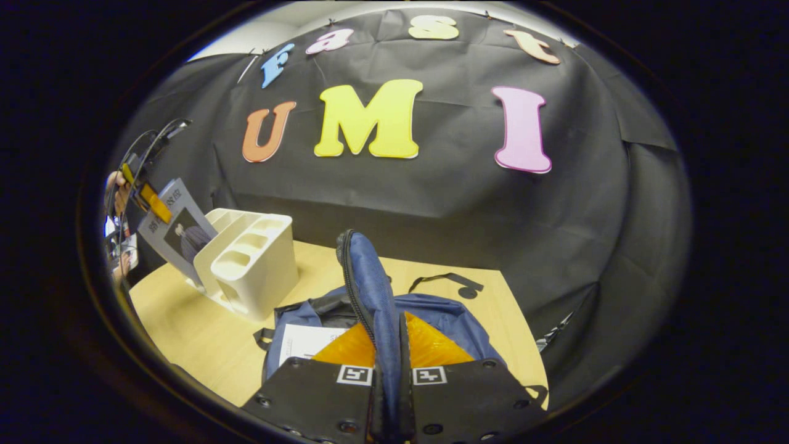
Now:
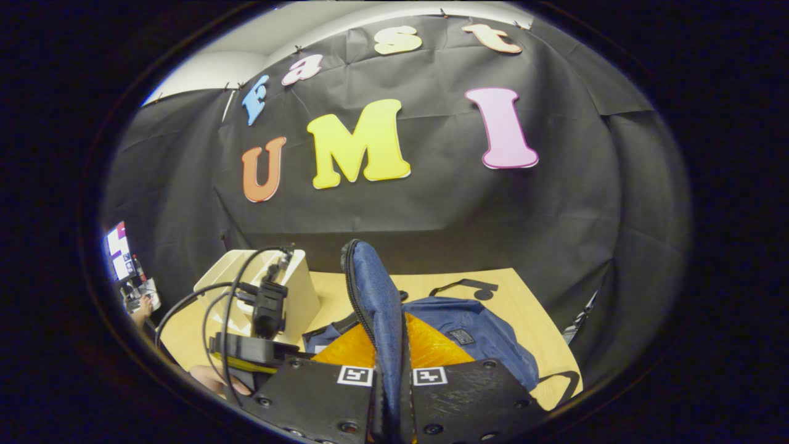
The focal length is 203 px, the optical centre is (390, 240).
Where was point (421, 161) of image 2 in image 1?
[431, 146]
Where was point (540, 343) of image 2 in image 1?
[515, 352]
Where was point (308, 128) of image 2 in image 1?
[321, 96]
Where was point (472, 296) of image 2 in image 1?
[456, 292]
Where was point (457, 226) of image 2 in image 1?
[453, 218]
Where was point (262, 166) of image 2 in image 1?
[266, 127]
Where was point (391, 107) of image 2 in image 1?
[411, 87]
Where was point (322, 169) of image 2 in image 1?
[327, 137]
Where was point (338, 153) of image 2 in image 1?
[346, 123]
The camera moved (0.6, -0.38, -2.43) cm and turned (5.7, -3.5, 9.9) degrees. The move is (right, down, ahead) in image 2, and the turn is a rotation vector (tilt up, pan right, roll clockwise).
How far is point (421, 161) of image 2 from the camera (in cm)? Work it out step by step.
Match in image 1: (431, 146)
Lens distortion: too large to triangulate
Depth by eye: about 53.9 cm
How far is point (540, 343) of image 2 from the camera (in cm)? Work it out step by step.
Match in image 1: (515, 352)
Lens distortion: too large to triangulate
Depth by eye: about 27.7 cm
